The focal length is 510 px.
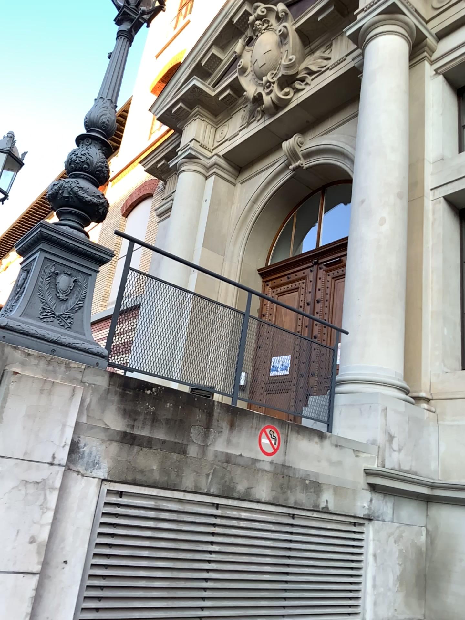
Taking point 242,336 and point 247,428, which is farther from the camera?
point 242,336

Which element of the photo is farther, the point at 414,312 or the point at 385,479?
the point at 414,312

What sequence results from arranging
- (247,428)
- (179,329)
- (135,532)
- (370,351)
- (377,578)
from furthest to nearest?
(370,351)
(377,578)
(179,329)
(247,428)
(135,532)

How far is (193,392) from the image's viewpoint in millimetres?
3088

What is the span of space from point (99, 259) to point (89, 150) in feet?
2.42

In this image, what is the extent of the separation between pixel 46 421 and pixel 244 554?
1579 mm

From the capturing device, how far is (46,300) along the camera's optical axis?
288 cm

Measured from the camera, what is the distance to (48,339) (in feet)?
8.87

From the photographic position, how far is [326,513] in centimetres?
370

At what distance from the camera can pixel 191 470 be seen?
3027 mm

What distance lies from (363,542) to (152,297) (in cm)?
241

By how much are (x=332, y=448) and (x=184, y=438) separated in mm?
1313

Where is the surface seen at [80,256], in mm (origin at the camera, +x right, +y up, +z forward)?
(-891, 274, 3021)

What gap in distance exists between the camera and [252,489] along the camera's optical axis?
330 cm

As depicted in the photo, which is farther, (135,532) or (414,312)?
(414,312)

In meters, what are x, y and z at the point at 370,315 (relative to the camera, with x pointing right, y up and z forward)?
(1.31, -0.11, 4.86)

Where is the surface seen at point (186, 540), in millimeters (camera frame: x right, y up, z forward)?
(-259, -1358, 2953)

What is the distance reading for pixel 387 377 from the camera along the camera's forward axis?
4.60 metres

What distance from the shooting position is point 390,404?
14.4 ft

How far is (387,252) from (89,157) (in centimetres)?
298

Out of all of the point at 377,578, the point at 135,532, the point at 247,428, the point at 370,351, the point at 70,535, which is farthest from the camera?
the point at 370,351

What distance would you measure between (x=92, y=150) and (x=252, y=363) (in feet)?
6.30

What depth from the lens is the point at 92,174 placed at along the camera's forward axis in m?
3.26
